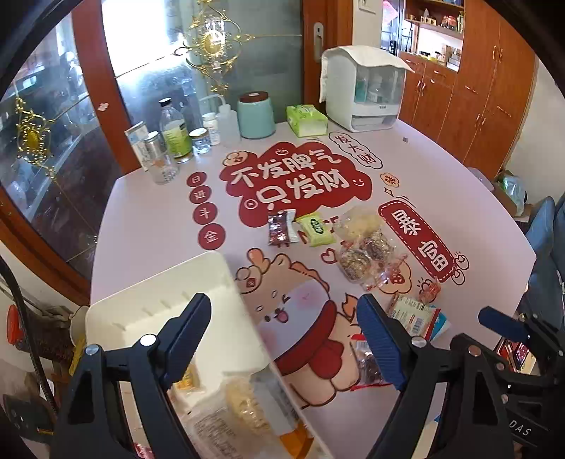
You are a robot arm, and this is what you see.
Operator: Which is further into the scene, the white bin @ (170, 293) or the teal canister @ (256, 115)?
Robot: The teal canister.
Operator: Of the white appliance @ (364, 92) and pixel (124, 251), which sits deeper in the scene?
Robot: The white appliance @ (364, 92).
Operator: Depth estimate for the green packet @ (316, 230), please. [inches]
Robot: 14.7 in.
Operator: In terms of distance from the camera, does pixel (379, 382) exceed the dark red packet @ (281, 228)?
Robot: No.
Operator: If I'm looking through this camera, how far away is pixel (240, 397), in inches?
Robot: 8.2 in.
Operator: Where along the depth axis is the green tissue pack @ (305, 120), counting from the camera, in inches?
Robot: 22.3 in.
